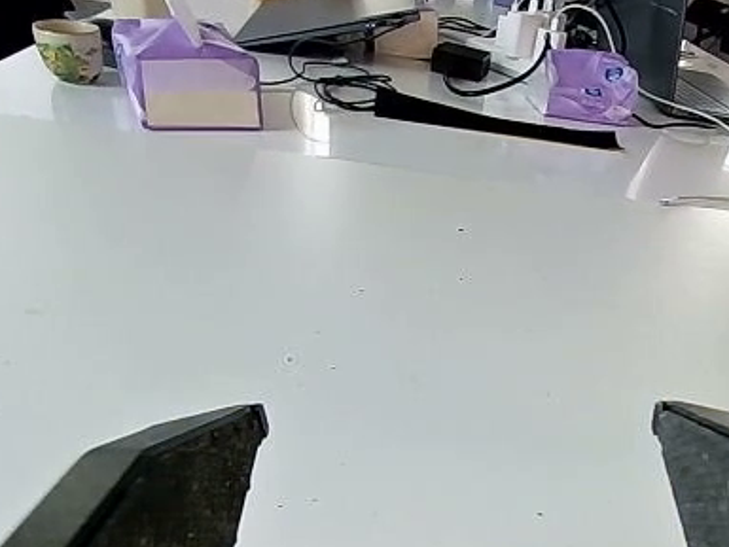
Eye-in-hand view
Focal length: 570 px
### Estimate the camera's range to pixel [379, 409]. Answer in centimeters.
I'd say 26.7 cm.

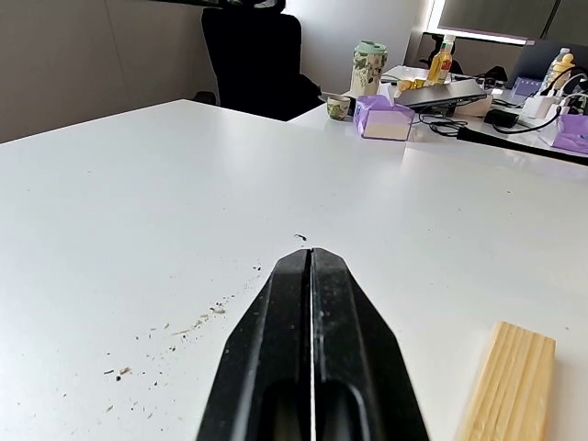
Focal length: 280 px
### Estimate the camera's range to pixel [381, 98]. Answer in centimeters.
I'd say 56.4 cm.

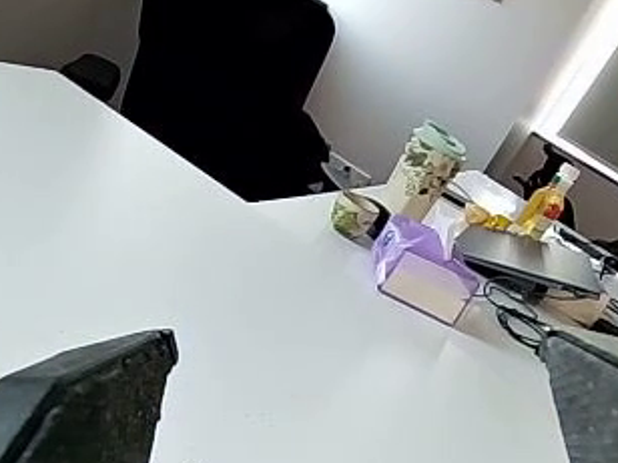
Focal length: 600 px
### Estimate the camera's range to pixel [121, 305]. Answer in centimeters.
I'd say 38.2 cm.

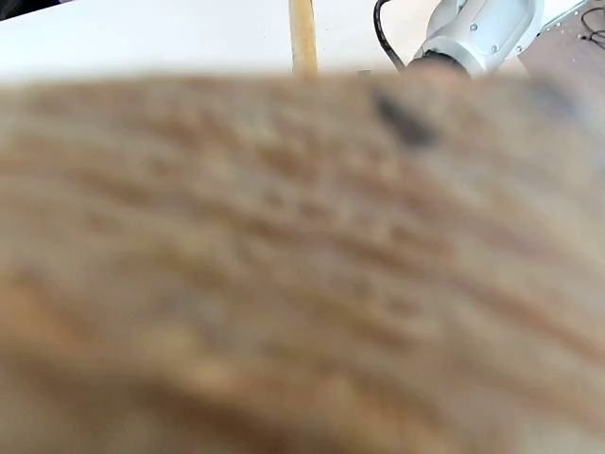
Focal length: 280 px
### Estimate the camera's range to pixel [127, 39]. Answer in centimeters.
I'd say 36.9 cm.

